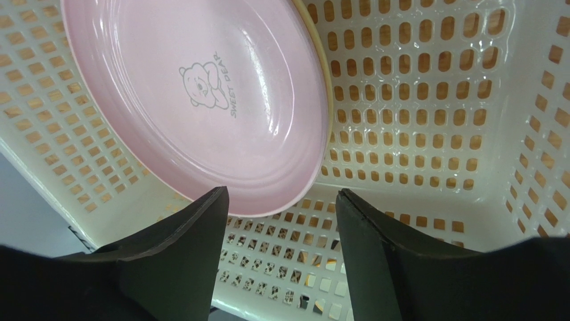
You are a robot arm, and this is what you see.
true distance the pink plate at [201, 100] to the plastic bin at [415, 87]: 14 centimetres.
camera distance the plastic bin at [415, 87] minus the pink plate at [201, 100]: -6 centimetres.
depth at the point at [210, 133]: 23 centimetres.
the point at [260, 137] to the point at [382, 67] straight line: 9 centimetres.
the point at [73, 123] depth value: 22 centimetres.
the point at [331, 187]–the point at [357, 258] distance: 12 centimetres.
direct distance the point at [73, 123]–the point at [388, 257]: 25 centimetres.
